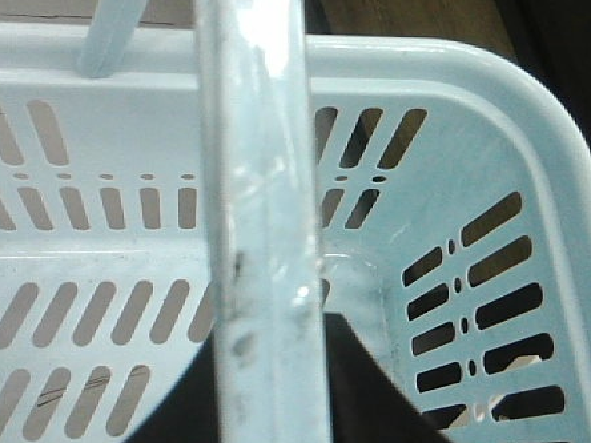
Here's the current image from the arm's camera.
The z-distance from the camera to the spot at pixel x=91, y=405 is 29.9 cm.
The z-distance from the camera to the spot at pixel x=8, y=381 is 29.7 cm.
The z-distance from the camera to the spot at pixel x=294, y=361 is 8.4 cm.
